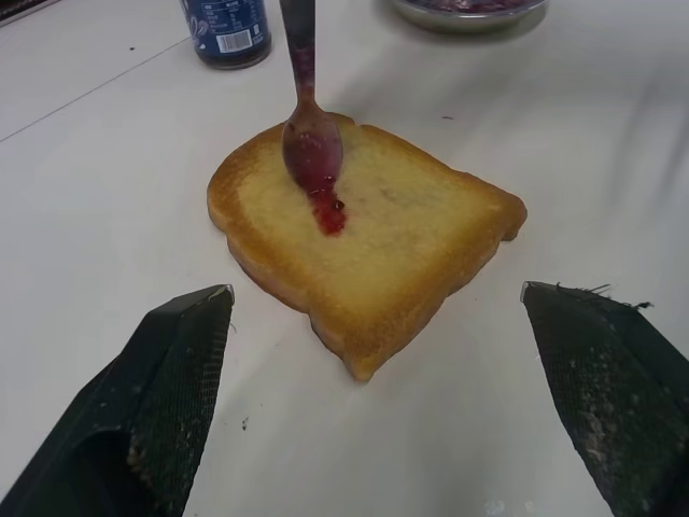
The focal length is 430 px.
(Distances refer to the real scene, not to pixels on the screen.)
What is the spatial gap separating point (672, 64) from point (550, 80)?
0.281 ft

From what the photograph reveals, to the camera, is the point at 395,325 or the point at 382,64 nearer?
the point at 395,325

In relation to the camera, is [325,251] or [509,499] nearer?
[509,499]

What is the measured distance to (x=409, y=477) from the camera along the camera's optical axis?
150 mm

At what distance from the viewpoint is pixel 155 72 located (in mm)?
314

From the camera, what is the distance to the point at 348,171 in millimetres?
214

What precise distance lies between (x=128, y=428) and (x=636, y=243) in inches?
8.92

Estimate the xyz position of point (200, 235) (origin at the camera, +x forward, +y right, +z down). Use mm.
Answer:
(219, -74, -13)

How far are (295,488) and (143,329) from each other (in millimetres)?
105

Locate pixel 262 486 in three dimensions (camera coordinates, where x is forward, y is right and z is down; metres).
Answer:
(0.150, -0.030, 0.080)

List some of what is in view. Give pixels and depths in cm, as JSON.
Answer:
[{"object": "spoon", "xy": [311, 143], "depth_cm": 18.8}]

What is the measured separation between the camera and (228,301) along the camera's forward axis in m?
0.097

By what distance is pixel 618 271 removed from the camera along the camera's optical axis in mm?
195

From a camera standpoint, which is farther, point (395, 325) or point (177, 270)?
point (177, 270)

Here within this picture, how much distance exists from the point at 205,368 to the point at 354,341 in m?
0.081

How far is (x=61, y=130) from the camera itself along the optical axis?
0.912ft

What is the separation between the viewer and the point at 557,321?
87 millimetres

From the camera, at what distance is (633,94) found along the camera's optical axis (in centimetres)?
27.0
